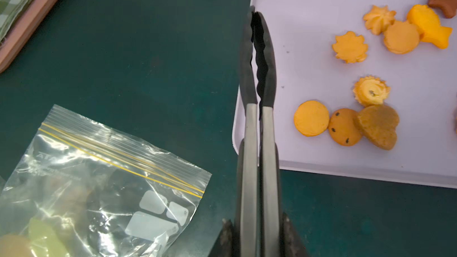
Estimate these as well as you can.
(1) Estimate the real-world distance between the heart-shaped cookie at [377, 119] and the round cookie at [345, 133]. In centimetres, please.
Solution: Between the heart-shaped cookie at [377, 119] and the round cookie at [345, 133], the distance is 3.9 centimeters.
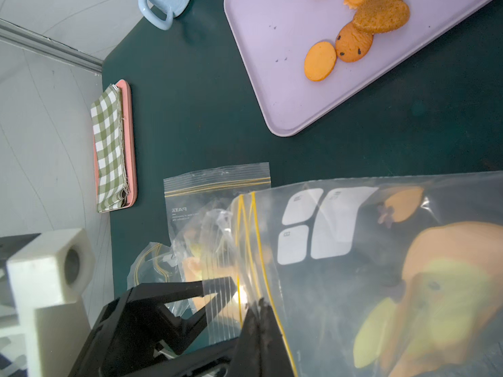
(2) Estimate the real-world distance between the brown cookie at [354, 41] and the round cookie at [320, 57]. In centimetres, please.
Solution: Between the brown cookie at [354, 41] and the round cookie at [320, 57], the distance is 4.1 centimeters.
